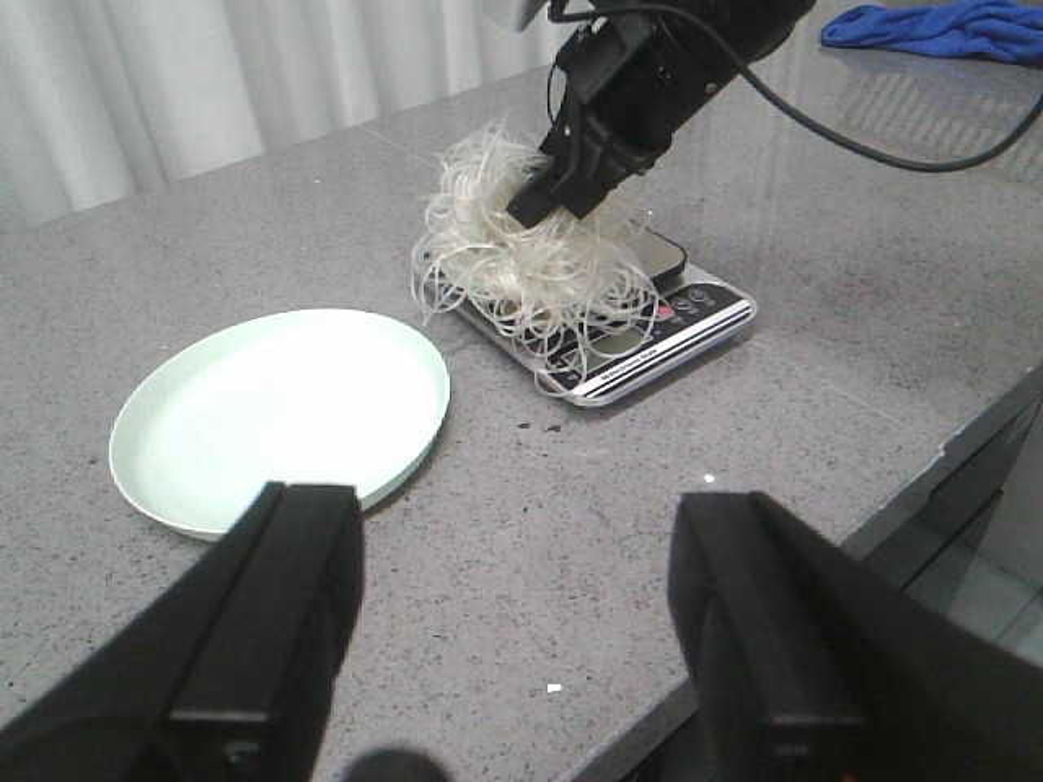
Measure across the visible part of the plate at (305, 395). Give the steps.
Actual size ≈ 18.0 cm
Edge pixels: (109, 454), (448, 385)
Size in pixels = sqrt((448 - 109)^2 + (454 - 385)^2) = 346 px
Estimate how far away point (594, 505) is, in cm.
40.1
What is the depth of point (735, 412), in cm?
44.9
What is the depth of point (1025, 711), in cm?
6.5
